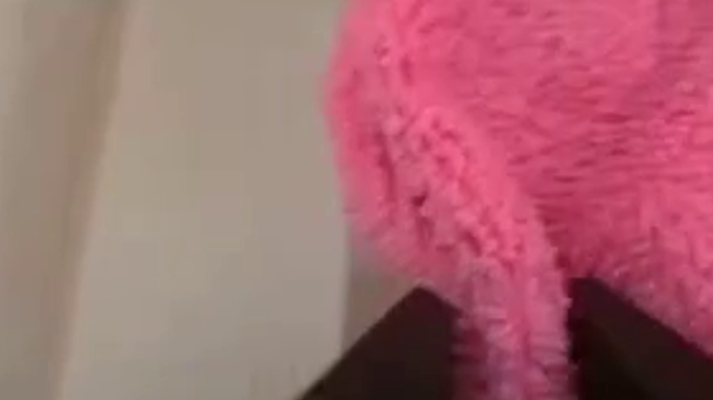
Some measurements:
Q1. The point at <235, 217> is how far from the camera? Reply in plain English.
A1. About 13.0 centimeters.

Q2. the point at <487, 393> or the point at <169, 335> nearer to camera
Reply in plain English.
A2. The point at <487, 393> is the nearer one.

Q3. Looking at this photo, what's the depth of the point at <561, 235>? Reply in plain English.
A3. It's roughly 10.8 centimeters from the lens.

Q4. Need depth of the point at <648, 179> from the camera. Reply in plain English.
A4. Approximately 10.9 centimeters.

